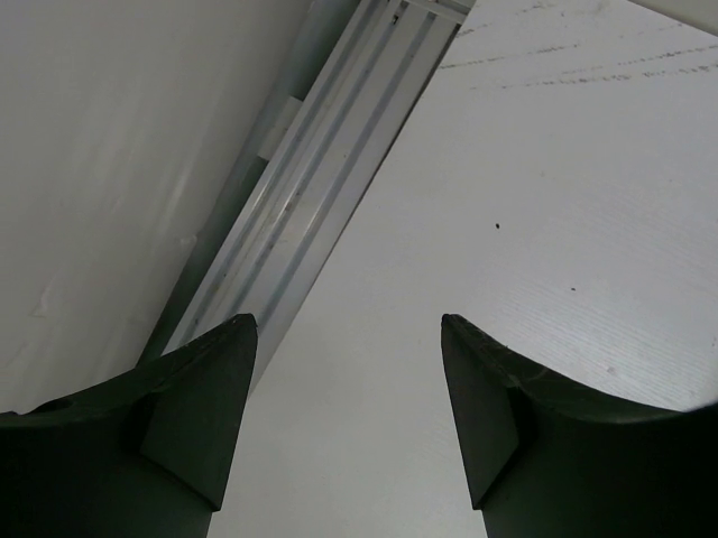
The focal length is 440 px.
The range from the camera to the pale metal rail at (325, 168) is 414 mm.
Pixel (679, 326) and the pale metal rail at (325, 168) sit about 328 mm from each other.
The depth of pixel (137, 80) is 279 mm.
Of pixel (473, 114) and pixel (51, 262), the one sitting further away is pixel (473, 114).
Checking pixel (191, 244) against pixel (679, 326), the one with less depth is pixel (679, 326).
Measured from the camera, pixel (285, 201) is 416 mm away.
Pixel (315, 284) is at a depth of 383 mm.
